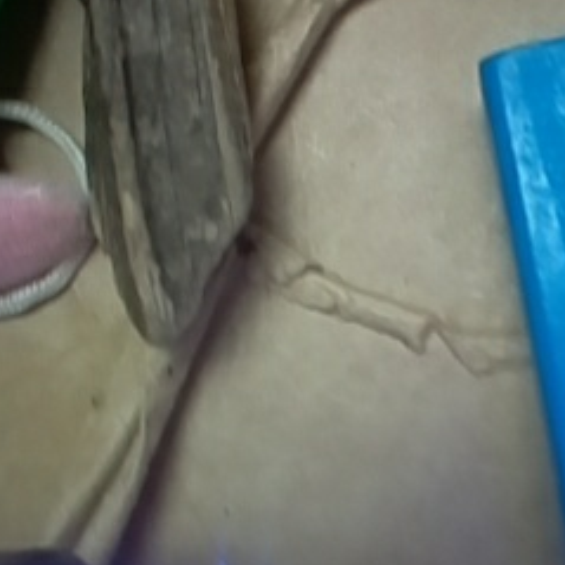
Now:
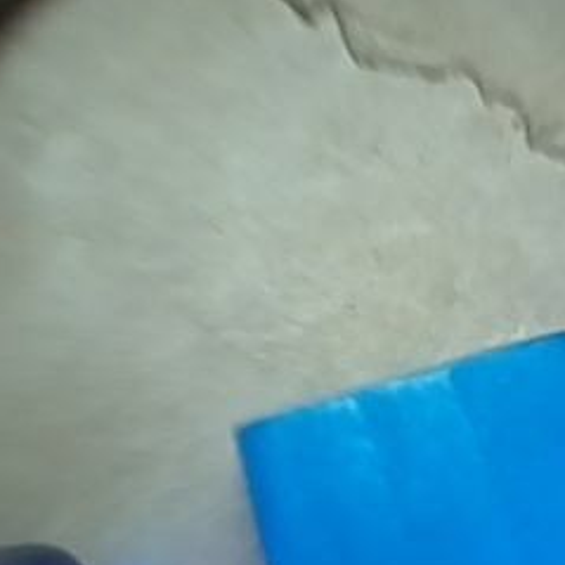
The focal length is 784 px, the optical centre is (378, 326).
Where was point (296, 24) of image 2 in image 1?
[411, 357]
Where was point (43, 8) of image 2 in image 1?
[191, 413]
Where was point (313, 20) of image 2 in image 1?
[424, 347]
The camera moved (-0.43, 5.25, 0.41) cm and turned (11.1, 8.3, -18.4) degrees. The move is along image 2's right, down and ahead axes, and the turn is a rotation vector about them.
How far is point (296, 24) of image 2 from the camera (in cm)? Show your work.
Same point in image 1: (411, 357)
Lens distortion: small
Corrected for the turn = (411, 357) rotated by (-11.1, -8.3, 18.4) degrees = (261, 501)
Disparity in y = 501 - 24 = 477 px
Pixels from centre = 501 - 326 = 175 px
Depth = (focal length · move down - pixels from centre · move ahead) / disparity = (784 · 5.25 - 175 · 0.41) / 477 = (4116 - 71.75) / 477 = 4044.25 / 477 = 8.5 cm
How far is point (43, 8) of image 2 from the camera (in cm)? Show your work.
Same point in image 1: (191, 413)
Lens distortion: too large to triangulate
Depth by eye ≈ 8.3 cm
